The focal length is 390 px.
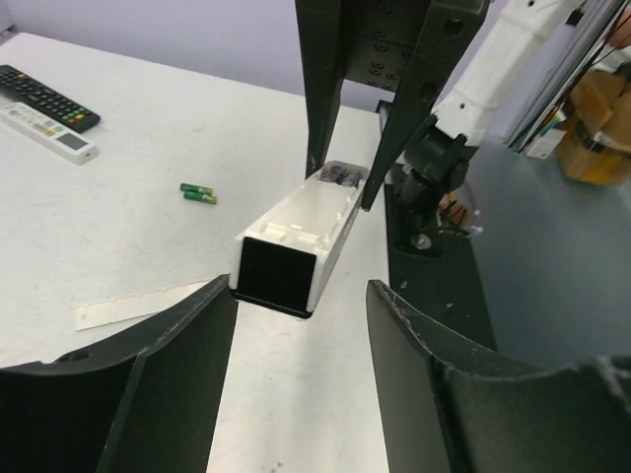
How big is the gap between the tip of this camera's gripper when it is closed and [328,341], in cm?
30.7

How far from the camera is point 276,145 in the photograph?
0.653 metres

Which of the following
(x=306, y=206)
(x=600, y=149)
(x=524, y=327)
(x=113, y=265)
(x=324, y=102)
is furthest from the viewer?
(x=600, y=149)

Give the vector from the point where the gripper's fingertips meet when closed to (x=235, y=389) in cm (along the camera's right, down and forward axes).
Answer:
(-7.3, 13.1, 23.5)

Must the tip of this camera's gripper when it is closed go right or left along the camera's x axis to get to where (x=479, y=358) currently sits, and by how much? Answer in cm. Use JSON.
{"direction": "right", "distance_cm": 3.7}

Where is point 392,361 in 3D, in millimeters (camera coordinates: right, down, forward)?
(20, 30, 98)

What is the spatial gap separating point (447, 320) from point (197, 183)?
0.387 meters

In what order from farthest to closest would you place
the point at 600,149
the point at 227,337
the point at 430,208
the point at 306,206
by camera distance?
1. the point at 600,149
2. the point at 430,208
3. the point at 306,206
4. the point at 227,337

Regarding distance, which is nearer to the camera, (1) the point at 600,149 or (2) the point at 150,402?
(2) the point at 150,402

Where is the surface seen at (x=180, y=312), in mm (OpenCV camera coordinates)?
(-36, 19, 104)

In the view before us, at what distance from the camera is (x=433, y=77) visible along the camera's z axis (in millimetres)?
177

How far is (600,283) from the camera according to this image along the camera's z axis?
59.7cm

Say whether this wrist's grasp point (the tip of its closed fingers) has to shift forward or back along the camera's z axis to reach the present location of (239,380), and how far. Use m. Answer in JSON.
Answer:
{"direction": "forward", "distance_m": 0.241}

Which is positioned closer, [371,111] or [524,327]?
[524,327]

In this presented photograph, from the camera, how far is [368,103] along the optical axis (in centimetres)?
80.9

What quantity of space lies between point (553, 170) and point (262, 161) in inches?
23.65

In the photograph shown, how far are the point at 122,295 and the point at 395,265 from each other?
1.119 ft

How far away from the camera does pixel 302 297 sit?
0.396ft

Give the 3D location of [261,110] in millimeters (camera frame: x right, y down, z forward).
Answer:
(-95, -238, 710)

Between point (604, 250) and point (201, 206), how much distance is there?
2.183ft

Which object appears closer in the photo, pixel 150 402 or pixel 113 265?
pixel 150 402

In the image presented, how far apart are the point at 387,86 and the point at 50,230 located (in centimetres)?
42.9

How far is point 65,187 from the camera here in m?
0.502

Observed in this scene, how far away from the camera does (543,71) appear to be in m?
0.737

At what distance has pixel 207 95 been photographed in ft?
2.319

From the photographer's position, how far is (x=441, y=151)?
49.4cm

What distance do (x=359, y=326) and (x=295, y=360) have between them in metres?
0.090
